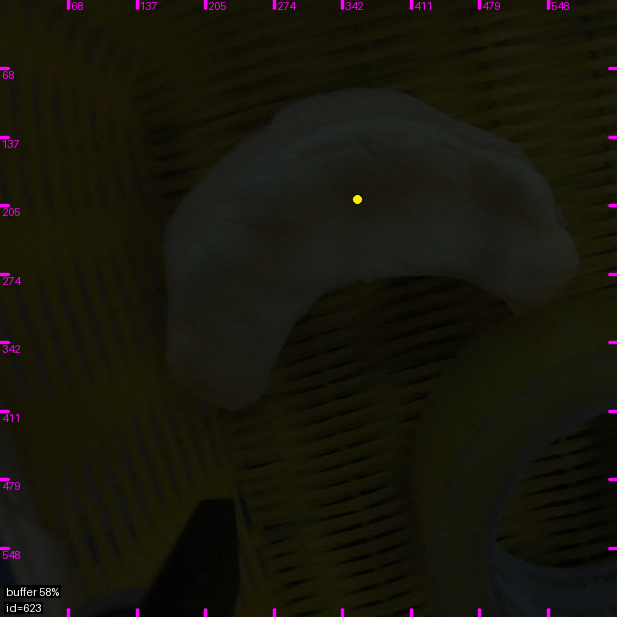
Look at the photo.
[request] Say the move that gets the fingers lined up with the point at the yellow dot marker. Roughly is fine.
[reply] Left 1 inch, up 3 inches
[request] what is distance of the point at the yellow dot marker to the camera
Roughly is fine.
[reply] Approx. 7 inches
